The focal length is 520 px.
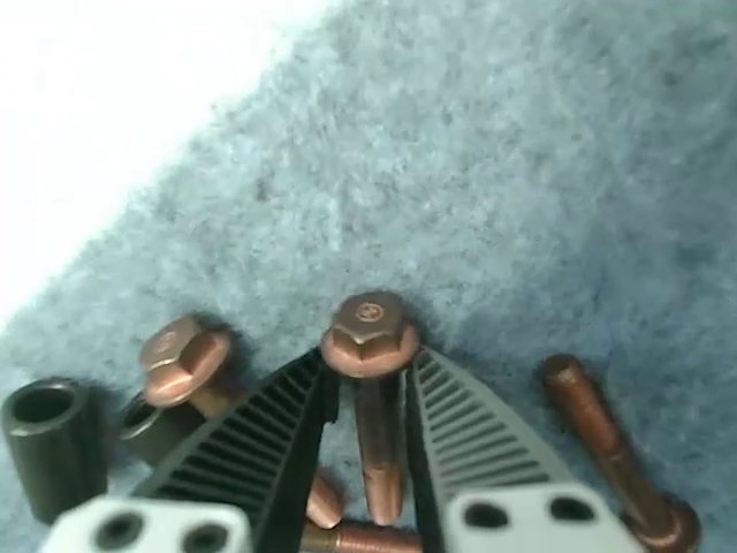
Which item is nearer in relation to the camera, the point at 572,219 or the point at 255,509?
the point at 255,509

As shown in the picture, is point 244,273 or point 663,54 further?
point 244,273

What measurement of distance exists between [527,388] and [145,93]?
103 millimetres

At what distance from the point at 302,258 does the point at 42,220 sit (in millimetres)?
54

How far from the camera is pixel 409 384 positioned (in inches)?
4.31

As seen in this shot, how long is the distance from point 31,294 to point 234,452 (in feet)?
0.204

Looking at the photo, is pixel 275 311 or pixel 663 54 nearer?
pixel 663 54

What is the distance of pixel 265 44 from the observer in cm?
9.1

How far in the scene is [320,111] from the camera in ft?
0.314

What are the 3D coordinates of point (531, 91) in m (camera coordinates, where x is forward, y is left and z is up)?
(0.093, -0.029, 0.033)

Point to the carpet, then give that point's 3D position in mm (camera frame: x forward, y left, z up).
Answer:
(518, 173), at (100, -29, 20)

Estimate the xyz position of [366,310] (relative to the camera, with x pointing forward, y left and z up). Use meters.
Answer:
(0.109, 0.000, -0.007)

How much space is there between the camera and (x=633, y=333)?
11.6 centimetres

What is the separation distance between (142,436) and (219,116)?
6.9 cm

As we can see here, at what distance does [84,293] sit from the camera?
0.376 ft

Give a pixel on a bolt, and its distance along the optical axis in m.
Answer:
(379,451), 0.123 m

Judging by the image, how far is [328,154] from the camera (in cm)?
9.9

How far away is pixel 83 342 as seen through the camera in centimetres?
12.1

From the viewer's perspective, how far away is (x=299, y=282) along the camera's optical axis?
4.41 inches
